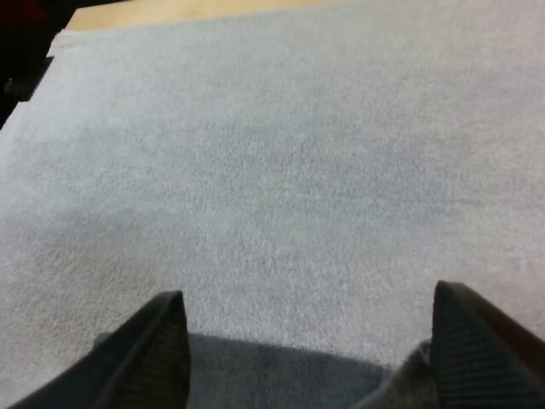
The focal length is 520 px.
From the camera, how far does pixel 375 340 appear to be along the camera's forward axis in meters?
0.317

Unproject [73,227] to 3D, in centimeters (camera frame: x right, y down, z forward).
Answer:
(-19.0, 1.4, 48.3)

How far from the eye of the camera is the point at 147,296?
0.409 meters

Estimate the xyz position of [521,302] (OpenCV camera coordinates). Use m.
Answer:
(0.135, 0.050, 0.291)

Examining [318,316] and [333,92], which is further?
[333,92]

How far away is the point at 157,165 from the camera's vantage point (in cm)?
47.1

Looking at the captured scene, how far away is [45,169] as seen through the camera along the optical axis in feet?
1.781

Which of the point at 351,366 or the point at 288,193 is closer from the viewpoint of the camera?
the point at 351,366

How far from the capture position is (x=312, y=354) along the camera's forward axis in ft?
1.085

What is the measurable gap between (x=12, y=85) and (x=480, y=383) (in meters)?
0.699

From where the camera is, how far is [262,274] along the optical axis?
14.65 inches

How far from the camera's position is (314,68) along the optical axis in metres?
0.436

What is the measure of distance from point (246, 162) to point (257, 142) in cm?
1.9

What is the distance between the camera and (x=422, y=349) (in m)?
0.303

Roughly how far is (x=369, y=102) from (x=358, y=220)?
9.8cm

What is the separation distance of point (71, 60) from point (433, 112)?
17.54 inches

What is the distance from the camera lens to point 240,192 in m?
0.414

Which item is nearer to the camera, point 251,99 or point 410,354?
point 410,354

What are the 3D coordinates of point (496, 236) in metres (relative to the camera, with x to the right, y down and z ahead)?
(0.130, 0.014, 0.312)

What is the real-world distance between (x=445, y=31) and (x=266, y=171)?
0.170m

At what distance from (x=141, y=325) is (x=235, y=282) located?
0.929ft
